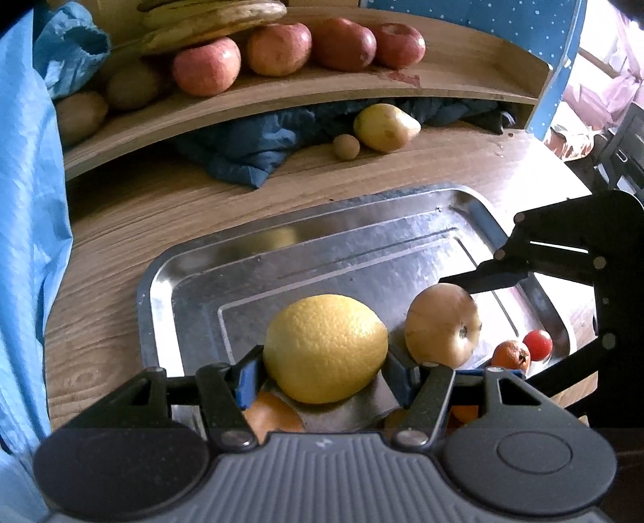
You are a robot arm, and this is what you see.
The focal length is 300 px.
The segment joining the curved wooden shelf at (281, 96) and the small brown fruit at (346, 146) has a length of 7.8 centimetres.
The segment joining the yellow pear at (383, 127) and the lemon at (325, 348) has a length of 22.4 centimetres.
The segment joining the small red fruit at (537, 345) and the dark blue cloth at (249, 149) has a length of 28.1 centimetres.
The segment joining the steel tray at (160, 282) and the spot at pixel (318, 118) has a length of 20.5 centimetres.
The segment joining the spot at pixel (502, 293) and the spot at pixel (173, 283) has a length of 25.1 centimetres.
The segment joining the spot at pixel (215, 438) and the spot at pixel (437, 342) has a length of 12.5 centimetres.
